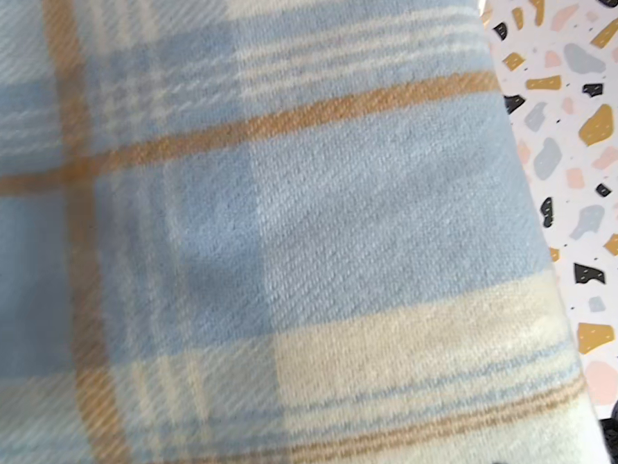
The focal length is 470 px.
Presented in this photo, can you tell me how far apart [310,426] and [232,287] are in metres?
0.045

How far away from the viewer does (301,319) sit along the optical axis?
0.142m

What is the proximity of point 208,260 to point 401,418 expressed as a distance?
0.072 m

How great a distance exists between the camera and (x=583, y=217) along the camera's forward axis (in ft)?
2.411

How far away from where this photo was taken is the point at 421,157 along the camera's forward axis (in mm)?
151

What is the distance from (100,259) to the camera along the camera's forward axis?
14.1 centimetres

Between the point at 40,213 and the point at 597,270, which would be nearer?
the point at 40,213

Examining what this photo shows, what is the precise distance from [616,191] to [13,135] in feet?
2.624

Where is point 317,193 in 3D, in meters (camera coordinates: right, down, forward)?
(0.002, -0.011, 0.147)

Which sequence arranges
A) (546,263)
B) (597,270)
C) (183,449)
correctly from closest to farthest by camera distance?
1. (183,449)
2. (546,263)
3. (597,270)

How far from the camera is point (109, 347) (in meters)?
0.137

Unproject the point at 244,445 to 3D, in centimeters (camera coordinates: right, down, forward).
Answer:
(-2.0, 5.9, 13.7)

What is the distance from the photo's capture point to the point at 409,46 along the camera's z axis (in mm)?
154

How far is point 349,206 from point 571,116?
0.725 metres

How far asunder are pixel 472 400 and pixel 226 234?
0.285ft

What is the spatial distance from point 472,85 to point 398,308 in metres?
0.072

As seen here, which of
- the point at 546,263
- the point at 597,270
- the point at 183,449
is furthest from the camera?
the point at 597,270

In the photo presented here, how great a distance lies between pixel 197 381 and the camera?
0.139m

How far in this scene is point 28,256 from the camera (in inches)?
5.51

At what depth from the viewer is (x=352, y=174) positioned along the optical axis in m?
0.148

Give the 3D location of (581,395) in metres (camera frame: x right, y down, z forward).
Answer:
(0.083, 0.047, 0.154)

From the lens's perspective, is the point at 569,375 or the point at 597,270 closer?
the point at 569,375
